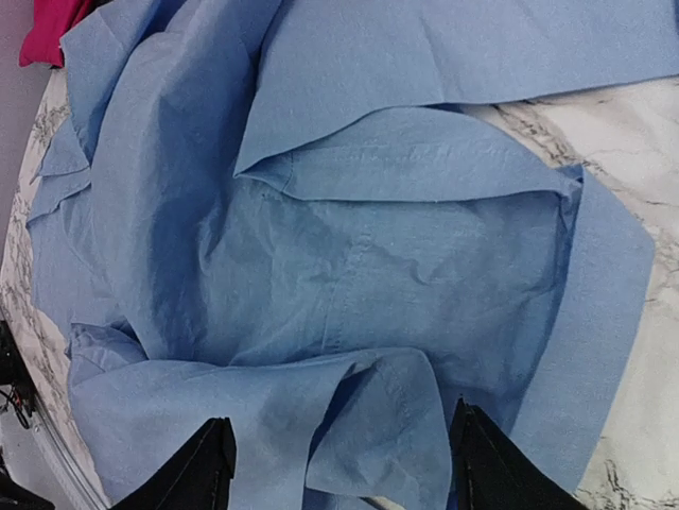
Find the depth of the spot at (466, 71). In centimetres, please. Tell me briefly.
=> Approximately 16.5 centimeters.
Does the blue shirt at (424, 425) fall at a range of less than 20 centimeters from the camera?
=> yes
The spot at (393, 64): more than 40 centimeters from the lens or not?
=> no
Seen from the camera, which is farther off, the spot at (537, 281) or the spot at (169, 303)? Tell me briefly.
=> The spot at (169, 303), it's more distant.
